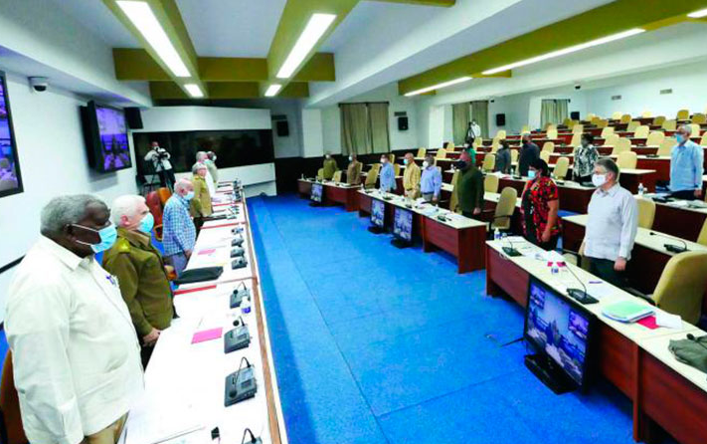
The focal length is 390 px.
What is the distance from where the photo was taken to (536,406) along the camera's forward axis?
278cm

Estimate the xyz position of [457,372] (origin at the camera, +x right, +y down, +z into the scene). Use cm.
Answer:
(87, 125, 322)

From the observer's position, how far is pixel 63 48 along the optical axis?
488cm

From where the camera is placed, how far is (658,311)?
254 cm

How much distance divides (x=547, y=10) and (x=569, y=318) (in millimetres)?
2859

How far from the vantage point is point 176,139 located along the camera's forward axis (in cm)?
1122

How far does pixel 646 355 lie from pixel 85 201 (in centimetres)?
313

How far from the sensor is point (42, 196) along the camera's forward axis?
5137 mm

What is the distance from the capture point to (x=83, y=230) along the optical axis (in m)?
1.72

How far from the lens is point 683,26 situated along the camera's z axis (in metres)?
7.86

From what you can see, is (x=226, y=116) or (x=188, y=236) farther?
(x=226, y=116)

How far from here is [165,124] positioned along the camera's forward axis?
1090 centimetres

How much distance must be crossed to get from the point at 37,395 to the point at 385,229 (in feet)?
22.1

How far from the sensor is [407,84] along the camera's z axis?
40.1 ft

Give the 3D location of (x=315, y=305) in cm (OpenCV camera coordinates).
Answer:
(-46, 101, 471)

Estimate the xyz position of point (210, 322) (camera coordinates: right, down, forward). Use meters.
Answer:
(-1.00, 0.70, 2.69)

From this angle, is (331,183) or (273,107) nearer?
(331,183)

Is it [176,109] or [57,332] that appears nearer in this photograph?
[57,332]

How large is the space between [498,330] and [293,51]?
13.9 feet

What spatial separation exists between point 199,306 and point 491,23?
380 cm

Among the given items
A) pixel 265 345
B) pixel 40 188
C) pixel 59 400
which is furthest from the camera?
pixel 40 188

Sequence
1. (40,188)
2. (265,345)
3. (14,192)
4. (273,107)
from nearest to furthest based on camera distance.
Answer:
(265,345)
(14,192)
(40,188)
(273,107)

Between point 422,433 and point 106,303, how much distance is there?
6.85 feet
